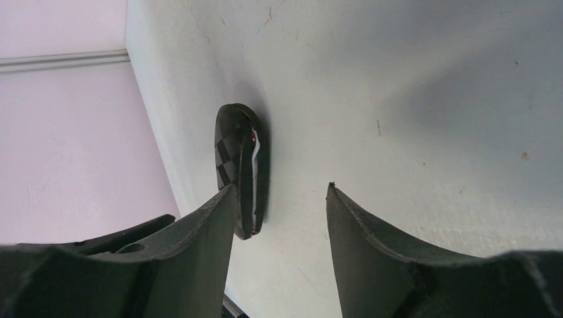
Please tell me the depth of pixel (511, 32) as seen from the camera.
10.3 cm

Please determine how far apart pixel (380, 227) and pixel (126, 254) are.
7.1 cm

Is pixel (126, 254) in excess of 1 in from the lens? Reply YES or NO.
YES

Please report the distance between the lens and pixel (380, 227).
9.0 cm

